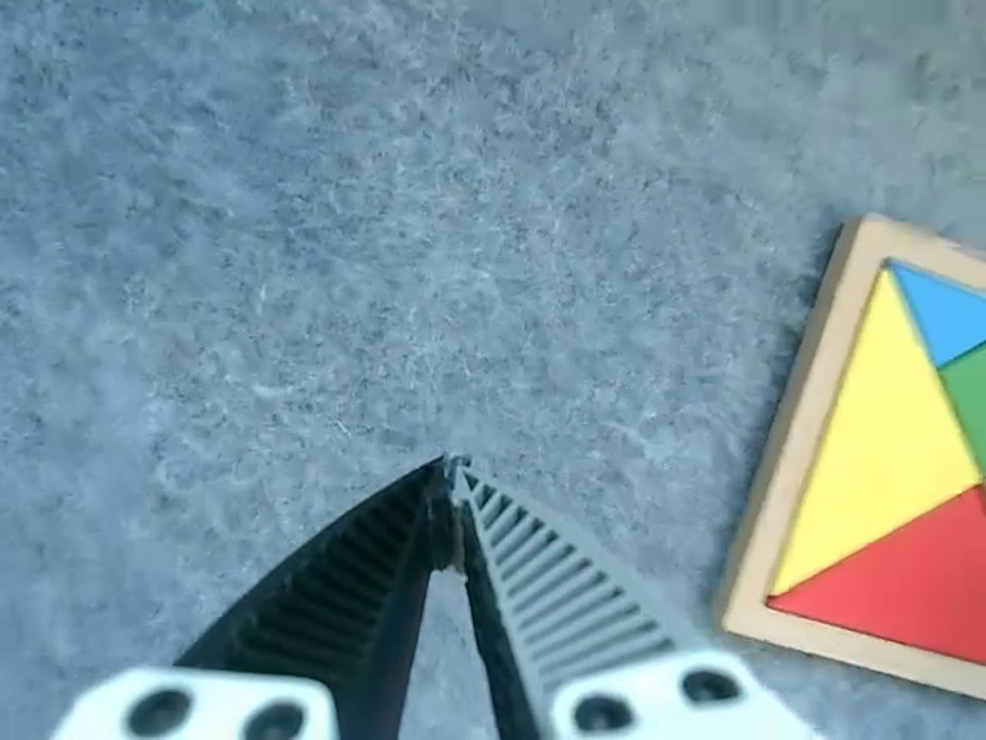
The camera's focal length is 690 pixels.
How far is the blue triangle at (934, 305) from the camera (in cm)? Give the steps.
True size ≈ 1.8 cm
Opposite edges: (912, 316), (969, 289)
Apparent size = √((969 - 912)² + (316 - 289)²) = 63 px
Depth = focal length · true size / apparent size = 690 · 1.8 / 63 = 19.7 cm
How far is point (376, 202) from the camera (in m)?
0.181
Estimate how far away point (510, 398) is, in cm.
18.7
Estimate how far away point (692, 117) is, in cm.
18.8
